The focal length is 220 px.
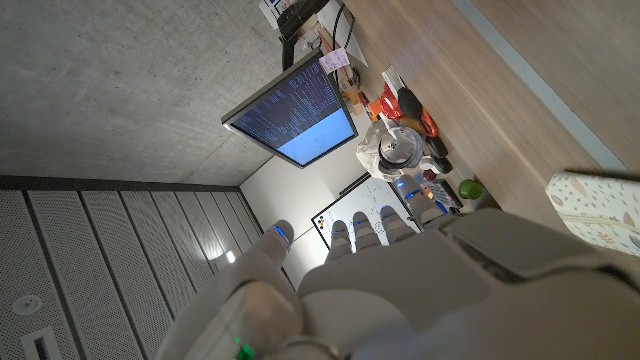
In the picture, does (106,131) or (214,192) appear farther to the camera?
(214,192)

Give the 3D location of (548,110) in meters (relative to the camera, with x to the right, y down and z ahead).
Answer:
(0.217, -0.071, 0.211)

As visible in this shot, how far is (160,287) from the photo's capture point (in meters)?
1.325

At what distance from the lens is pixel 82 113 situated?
101.4 centimetres

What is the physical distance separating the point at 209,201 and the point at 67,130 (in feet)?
3.715

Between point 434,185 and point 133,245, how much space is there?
1.692 metres

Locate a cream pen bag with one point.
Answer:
(598, 208)

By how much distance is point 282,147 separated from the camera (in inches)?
39.13

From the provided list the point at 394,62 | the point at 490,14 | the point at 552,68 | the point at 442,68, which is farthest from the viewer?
the point at 394,62

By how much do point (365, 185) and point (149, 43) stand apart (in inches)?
63.68

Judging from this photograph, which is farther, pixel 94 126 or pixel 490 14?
pixel 94 126

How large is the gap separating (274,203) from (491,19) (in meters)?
2.436

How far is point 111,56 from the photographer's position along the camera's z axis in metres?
0.901

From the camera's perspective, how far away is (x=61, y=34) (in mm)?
770

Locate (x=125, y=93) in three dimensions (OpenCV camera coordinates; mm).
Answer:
(-927, -425, 1050)

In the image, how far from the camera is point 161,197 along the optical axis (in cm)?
168.6

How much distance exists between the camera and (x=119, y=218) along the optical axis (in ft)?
4.437

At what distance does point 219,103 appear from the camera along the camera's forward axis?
1.451 metres
